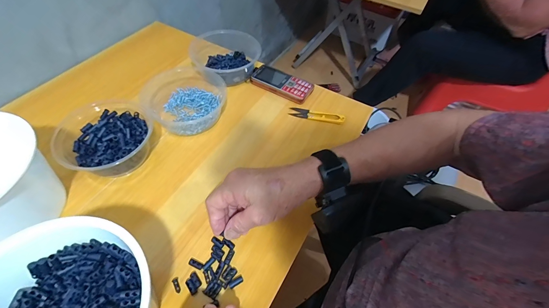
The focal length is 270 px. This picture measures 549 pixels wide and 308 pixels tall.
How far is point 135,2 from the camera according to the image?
25.84 inches

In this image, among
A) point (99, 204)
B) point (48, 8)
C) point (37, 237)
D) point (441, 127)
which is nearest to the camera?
point (37, 237)

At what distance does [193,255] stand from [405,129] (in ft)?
1.051

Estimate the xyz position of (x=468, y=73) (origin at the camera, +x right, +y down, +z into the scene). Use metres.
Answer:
(0.673, -0.282, 0.932)

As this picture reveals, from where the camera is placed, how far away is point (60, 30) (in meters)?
0.535

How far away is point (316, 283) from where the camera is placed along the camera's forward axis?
0.817 meters

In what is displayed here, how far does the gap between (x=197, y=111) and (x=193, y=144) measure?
78 mm

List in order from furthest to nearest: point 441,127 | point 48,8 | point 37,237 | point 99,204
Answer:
1. point 48,8
2. point 99,204
3. point 441,127
4. point 37,237

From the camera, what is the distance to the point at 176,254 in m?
0.360

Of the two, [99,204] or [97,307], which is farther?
[99,204]

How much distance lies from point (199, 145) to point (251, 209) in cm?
20.7

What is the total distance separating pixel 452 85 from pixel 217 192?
1057mm

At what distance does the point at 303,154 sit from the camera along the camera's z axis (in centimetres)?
47.2

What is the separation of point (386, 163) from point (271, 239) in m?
0.183

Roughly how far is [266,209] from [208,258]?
120 mm

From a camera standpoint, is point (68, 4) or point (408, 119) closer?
point (408, 119)

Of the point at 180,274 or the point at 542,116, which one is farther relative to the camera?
the point at 180,274

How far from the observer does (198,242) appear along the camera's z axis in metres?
0.370

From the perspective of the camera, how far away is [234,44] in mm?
630

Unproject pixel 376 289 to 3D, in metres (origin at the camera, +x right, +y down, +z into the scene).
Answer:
(0.122, 0.163, 0.321)

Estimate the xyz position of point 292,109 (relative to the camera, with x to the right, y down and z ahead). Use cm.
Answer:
(3.6, -8.8, 53.5)

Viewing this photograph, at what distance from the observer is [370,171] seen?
0.336m

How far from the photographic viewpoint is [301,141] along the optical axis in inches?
19.12
